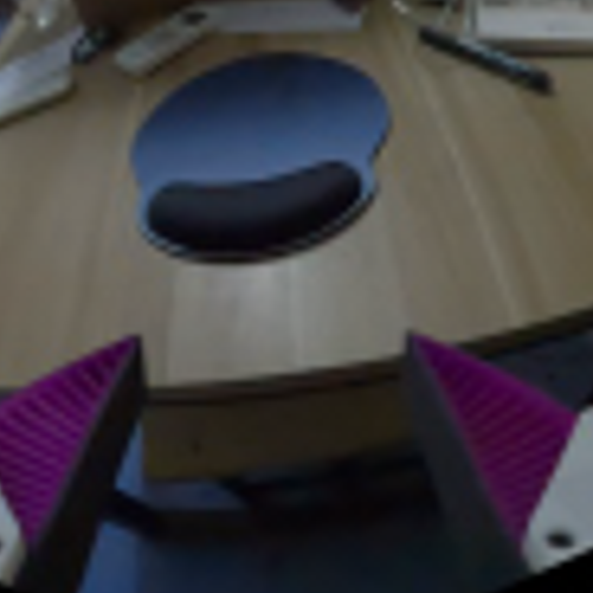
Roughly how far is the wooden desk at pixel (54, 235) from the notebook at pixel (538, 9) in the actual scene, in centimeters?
~51.1 cm
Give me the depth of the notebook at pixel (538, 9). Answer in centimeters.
~47.9 cm
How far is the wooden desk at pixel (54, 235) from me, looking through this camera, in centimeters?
~44.9 cm
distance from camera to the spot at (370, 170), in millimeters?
~420 mm
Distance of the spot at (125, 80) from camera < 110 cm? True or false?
true
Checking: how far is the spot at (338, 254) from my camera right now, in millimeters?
~388 mm
